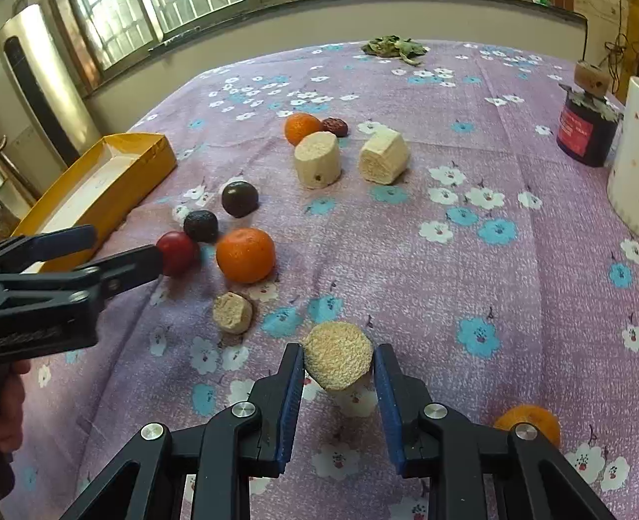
### What's the camera depth reading for point (294, 496)?
Options: 3 cm | 7 cm | 5 cm | 10 cm
10 cm

### please estimate depth for point (281, 49)
Options: 177 cm | 110 cm
110 cm

### Compute the depth of point (105, 362) in camera coordinates.
Options: 17 cm | 10 cm
17 cm

### How far is the tabletop at (438, 260) from me, looking through this camera?
Options: 24 cm | 16 cm | 36 cm
16 cm

### Camera-to-point (202, 414) range?
Options: 14 cm | 53 cm | 27 cm
14 cm

### Estimate how far from the lens point (164, 239) is.
Options: 89 cm | 19 cm | 32 cm | 53 cm
19 cm

### Depth reading at point (535, 163)?
Options: 120 cm | 36 cm | 66 cm | 20 cm
20 cm

### the depth at point (515, 110)?
Options: 44 cm | 15 cm | 26 cm
26 cm

